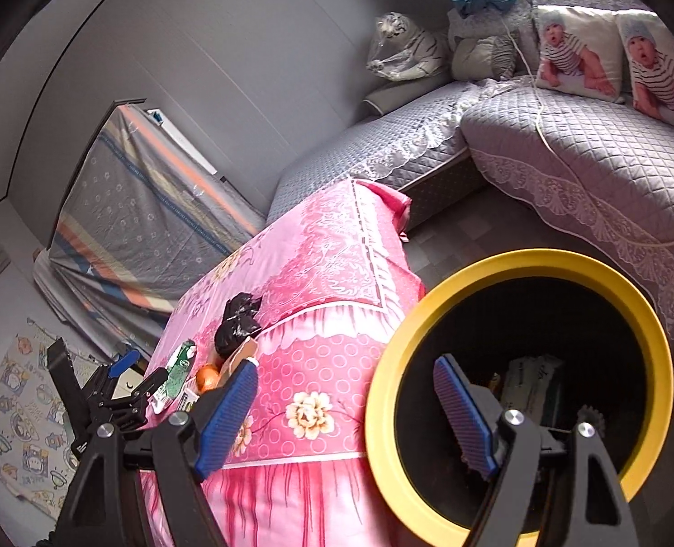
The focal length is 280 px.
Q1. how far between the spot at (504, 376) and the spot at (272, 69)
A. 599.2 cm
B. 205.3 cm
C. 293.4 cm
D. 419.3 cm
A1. B. 205.3 cm

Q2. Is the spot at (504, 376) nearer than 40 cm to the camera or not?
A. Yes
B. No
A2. A. Yes

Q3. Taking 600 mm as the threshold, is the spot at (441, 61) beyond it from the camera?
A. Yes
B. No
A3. A. Yes

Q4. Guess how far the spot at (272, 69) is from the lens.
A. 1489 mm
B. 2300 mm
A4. A. 1489 mm

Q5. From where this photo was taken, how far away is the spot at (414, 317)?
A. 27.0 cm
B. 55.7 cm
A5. A. 27.0 cm

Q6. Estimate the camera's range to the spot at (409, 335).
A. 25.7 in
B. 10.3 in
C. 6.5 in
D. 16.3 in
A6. B. 10.3 in

